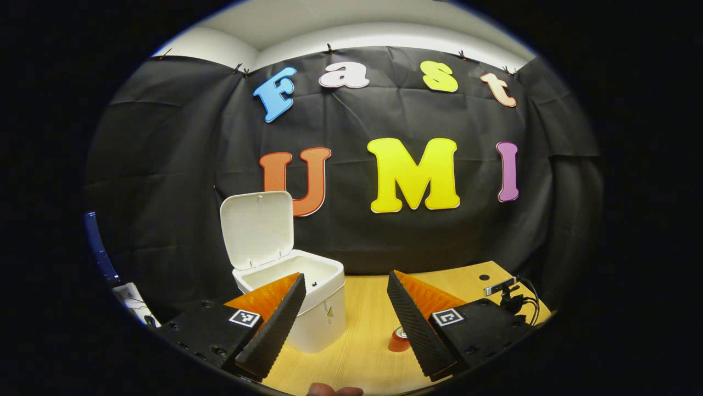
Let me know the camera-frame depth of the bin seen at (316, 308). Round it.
10 inches
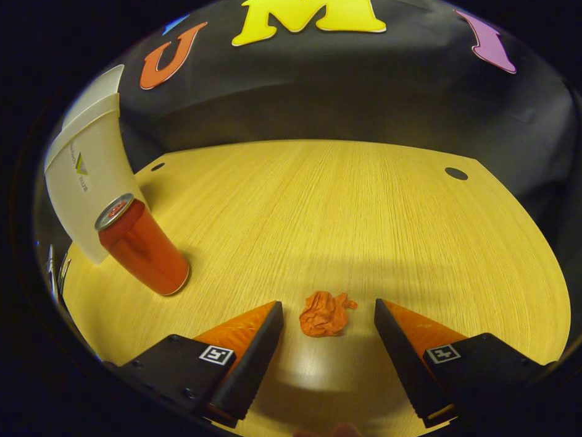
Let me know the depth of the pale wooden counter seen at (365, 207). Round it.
10 inches
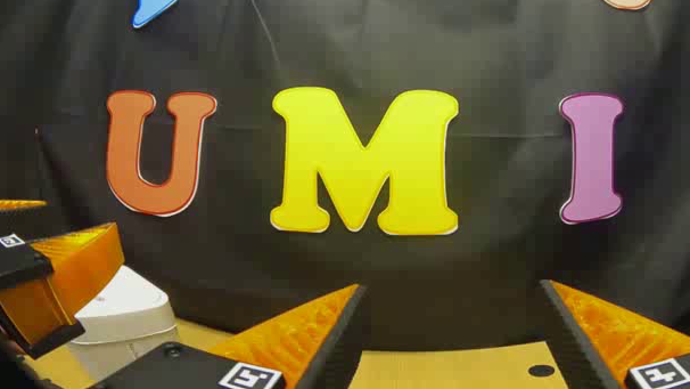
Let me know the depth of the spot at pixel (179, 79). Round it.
29 inches
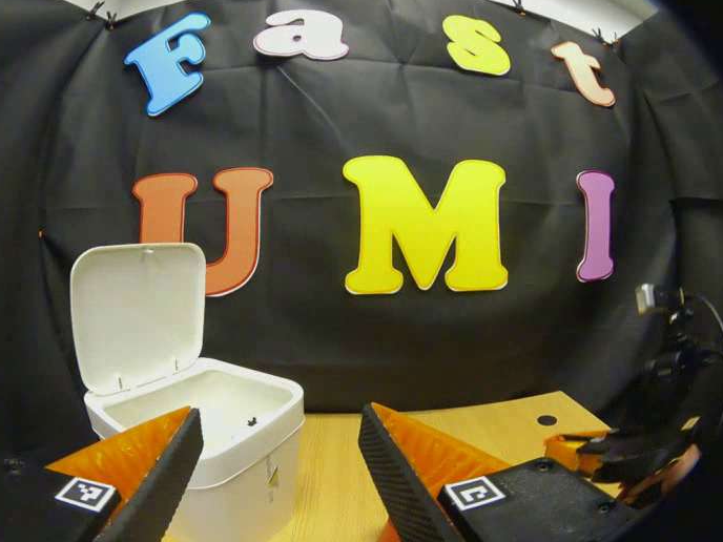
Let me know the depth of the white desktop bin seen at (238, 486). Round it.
9 inches
